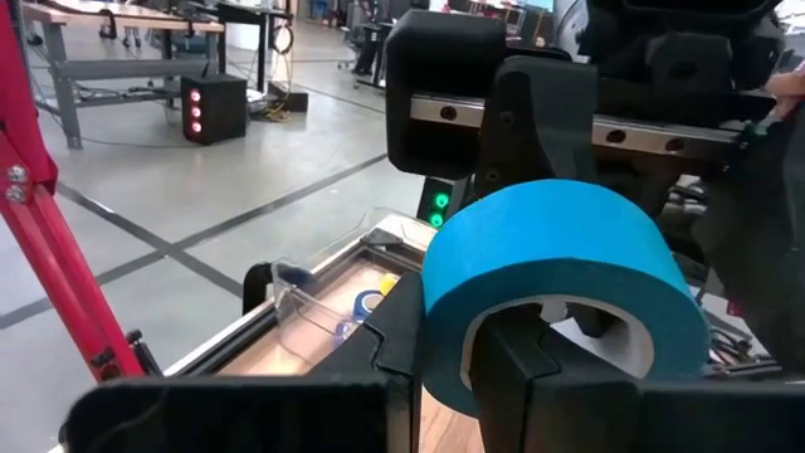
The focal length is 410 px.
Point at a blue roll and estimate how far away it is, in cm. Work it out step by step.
Position in the image: (555, 240)
Opposite edges: (425, 312), (677, 269)
Size in the image = √((677 - 425)² + (312 - 269)²) = 256 px
True size ≈ 4.6 cm
Depth = focal length × true size / size in the image = 410 × 4.6 / 256 = 7.4 cm
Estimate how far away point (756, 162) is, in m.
0.124
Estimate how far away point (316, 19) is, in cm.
578.5
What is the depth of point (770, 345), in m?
0.100
